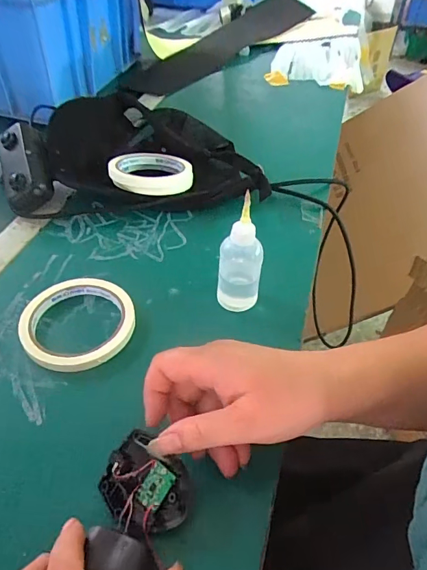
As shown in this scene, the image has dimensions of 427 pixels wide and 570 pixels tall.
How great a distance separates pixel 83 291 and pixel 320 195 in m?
0.323

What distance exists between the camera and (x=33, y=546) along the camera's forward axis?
0.850 feet

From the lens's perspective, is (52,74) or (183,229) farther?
(52,74)

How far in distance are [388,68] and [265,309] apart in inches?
97.85

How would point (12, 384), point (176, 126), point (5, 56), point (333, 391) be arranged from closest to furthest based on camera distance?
point (333, 391) < point (12, 384) < point (176, 126) < point (5, 56)

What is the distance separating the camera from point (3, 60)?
0.602 meters

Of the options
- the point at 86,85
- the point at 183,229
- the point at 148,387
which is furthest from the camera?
the point at 86,85

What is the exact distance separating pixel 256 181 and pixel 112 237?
0.182 m

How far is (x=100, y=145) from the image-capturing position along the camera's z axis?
1.756 feet

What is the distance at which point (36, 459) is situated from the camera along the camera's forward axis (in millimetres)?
297

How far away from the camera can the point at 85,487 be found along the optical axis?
283 mm

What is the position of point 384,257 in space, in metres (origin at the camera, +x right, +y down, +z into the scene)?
(0.533, -0.086, 1.332)

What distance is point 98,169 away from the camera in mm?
548

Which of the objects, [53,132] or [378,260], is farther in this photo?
[378,260]

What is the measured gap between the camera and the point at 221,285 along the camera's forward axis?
0.393 m

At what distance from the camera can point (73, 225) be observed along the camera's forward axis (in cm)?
47.2

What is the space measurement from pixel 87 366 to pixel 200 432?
130 millimetres

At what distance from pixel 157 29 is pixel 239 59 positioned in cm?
25.1

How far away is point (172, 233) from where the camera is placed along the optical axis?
47.3 centimetres

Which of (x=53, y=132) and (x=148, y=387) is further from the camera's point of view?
(x=53, y=132)

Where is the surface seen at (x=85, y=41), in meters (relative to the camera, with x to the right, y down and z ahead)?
(-0.204, -0.389, 0.684)

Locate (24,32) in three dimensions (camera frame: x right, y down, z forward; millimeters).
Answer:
(-250, -334, 566)

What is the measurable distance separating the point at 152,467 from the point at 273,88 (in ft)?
2.216
